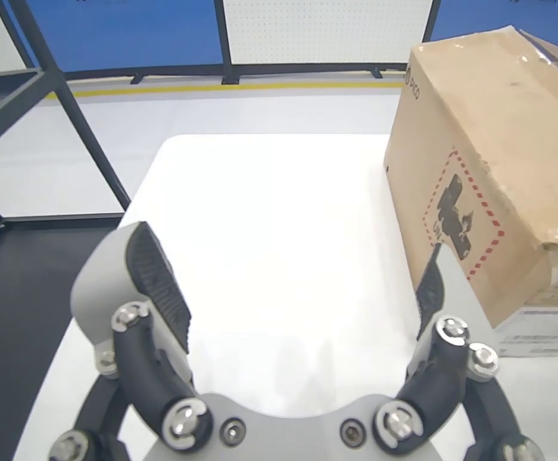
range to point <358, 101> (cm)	202.6
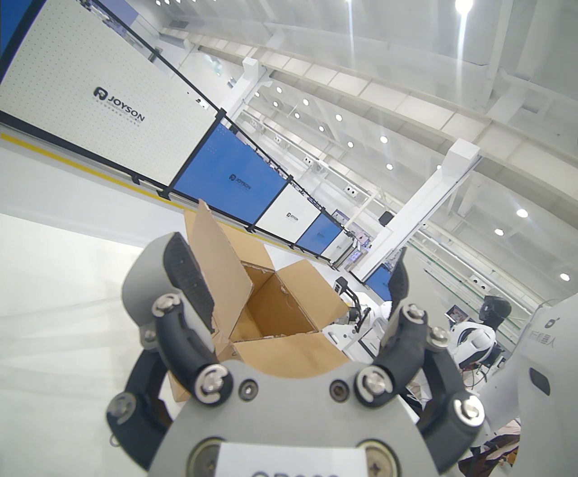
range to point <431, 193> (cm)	769.4
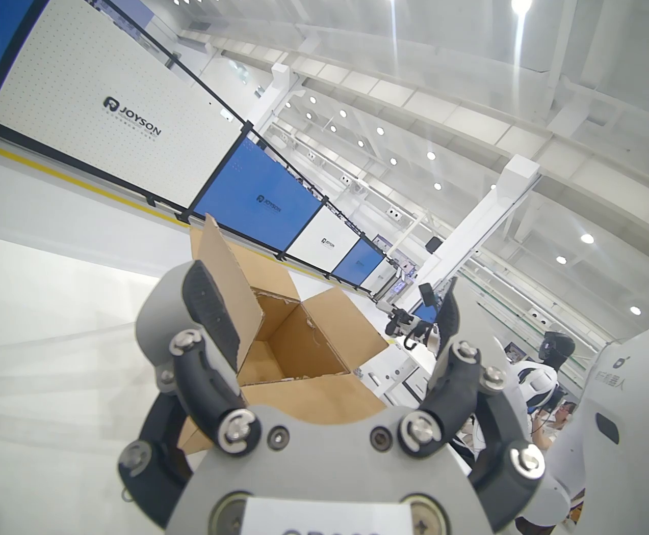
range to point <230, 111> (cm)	215.1
